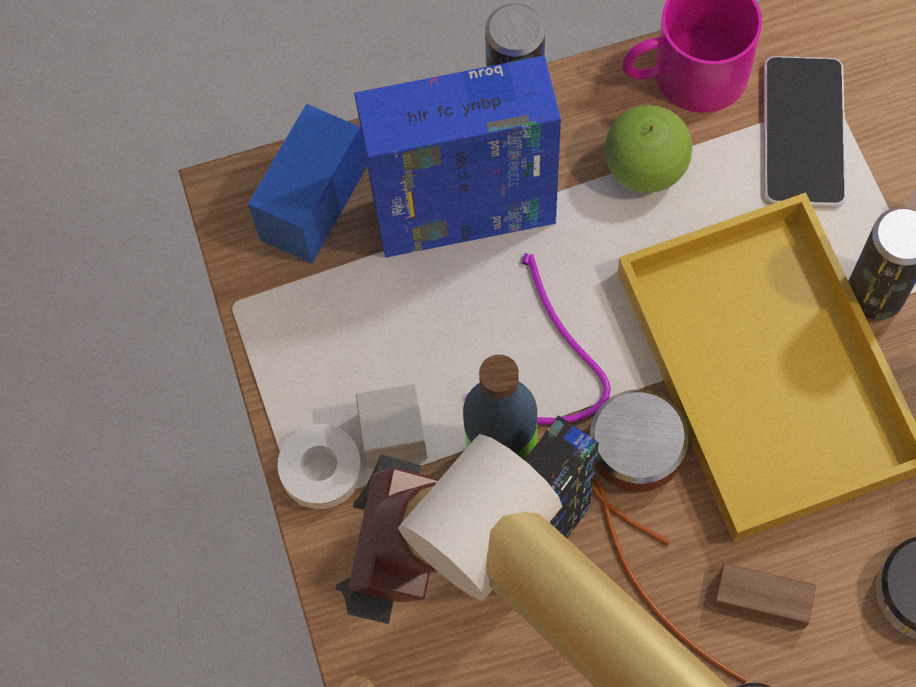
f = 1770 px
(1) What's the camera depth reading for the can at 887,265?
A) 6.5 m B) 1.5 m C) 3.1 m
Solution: B
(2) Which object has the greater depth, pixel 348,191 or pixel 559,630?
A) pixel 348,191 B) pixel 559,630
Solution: A
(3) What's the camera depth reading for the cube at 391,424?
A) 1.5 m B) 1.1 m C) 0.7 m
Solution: A
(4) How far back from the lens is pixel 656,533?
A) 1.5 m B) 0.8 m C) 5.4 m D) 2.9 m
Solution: A
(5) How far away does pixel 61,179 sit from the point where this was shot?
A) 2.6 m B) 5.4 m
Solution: A
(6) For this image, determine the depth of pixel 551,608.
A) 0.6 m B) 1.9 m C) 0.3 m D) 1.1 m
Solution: D
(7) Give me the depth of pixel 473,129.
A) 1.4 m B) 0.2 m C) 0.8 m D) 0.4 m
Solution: A
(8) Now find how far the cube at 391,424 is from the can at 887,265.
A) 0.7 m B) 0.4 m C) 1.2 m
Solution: B
